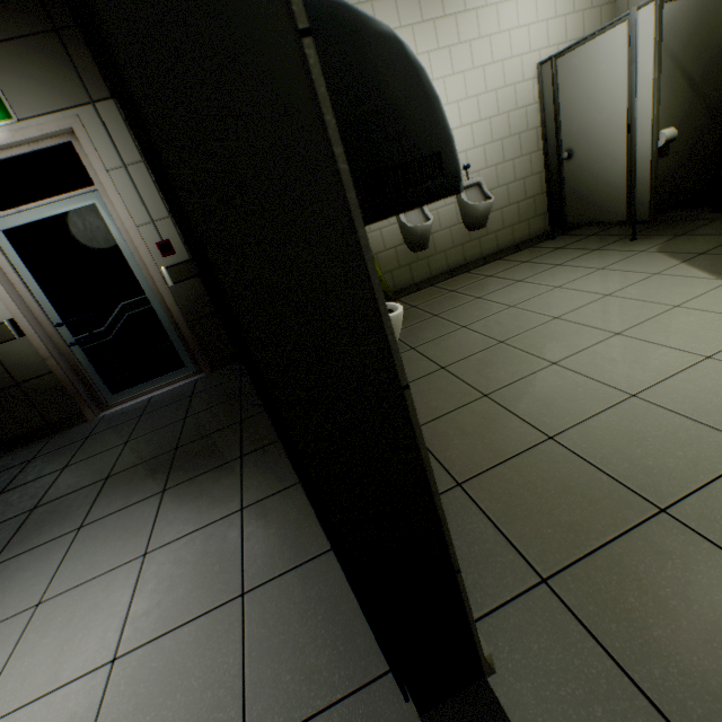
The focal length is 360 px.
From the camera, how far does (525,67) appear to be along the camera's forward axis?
13.4 feet

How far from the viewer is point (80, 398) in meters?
3.74

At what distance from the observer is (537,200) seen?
4.66m

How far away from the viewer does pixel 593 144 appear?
3830 mm

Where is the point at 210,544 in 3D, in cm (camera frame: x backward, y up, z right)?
(-173, -88, -72)

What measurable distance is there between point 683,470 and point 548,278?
2.63m

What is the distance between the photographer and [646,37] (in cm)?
306

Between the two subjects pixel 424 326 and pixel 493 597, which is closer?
pixel 493 597

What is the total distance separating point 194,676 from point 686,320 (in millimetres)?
3053

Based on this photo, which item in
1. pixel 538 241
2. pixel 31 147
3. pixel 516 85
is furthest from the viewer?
pixel 538 241

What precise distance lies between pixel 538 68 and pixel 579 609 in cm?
520

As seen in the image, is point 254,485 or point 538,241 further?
point 538,241

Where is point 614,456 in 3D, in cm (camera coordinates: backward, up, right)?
(-150, -40, 106)

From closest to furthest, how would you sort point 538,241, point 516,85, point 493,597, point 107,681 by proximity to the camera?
point 493,597
point 107,681
point 516,85
point 538,241

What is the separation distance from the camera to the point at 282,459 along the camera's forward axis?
7.14 feet

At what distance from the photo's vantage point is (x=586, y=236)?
177 inches

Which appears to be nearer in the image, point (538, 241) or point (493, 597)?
point (493, 597)

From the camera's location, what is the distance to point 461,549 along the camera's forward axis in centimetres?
134

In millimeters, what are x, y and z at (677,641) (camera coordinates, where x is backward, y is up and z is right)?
(-942, -731, 826)

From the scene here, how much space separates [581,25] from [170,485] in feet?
20.4

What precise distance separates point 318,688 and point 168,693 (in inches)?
21.1

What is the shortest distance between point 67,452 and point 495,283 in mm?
4471

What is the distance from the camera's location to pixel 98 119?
10.3 ft
